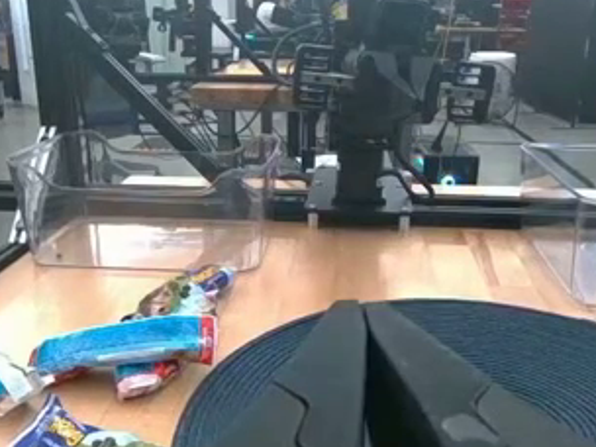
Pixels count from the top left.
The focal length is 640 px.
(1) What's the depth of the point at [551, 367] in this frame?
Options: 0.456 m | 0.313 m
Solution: 0.456 m
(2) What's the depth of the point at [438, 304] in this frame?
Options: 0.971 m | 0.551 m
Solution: 0.551 m
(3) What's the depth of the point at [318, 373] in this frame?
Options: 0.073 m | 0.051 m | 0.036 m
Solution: 0.073 m
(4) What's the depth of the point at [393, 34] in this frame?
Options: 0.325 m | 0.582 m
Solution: 0.582 m
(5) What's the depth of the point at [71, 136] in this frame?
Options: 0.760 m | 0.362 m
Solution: 0.760 m
